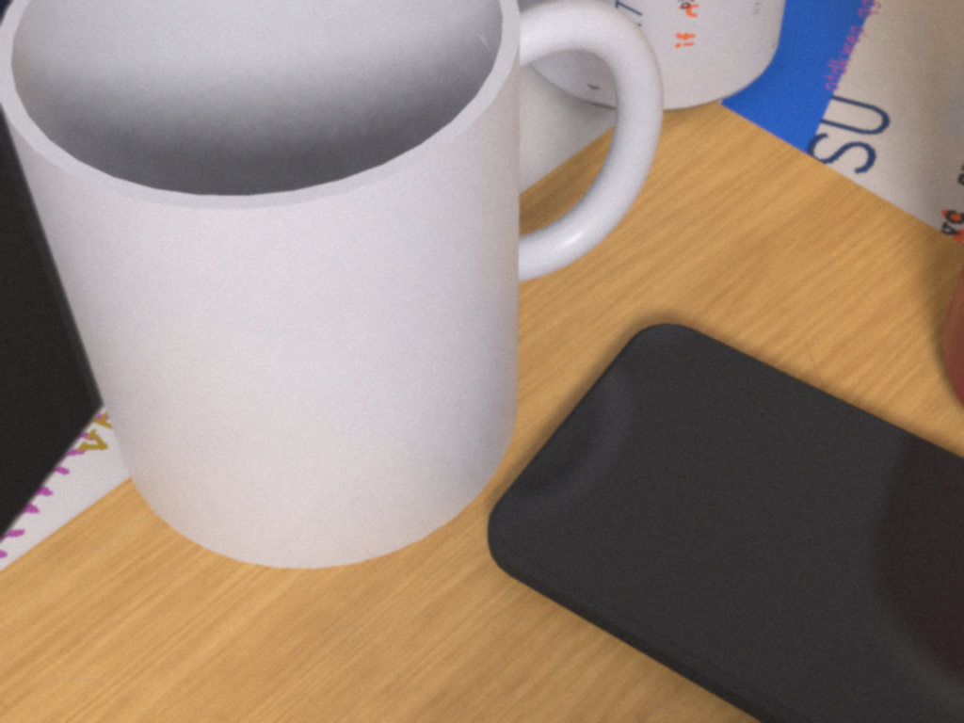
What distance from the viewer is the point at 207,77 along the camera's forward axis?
0.31 m

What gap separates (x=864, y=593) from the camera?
290mm

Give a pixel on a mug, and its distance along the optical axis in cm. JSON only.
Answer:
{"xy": [317, 300], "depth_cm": 24.4}

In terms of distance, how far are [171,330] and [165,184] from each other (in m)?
0.08

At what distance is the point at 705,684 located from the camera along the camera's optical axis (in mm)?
284

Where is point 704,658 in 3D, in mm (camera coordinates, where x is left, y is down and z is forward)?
(-43, 57, 282)

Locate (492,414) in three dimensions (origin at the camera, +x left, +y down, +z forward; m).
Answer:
(-0.002, 0.011, 0.304)

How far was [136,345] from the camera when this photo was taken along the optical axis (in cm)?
26.1

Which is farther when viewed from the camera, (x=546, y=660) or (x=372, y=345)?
(x=546, y=660)

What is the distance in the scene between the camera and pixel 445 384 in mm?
278

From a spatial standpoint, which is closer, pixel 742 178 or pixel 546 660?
pixel 546 660

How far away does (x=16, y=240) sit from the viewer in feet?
2.91

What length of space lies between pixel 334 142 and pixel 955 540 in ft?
0.52

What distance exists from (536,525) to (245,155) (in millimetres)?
106

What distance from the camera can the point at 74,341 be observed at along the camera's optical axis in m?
1.54

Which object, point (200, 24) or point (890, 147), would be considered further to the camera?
point (890, 147)

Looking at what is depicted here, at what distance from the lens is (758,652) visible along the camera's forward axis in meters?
0.28

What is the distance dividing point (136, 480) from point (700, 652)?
4.85 inches
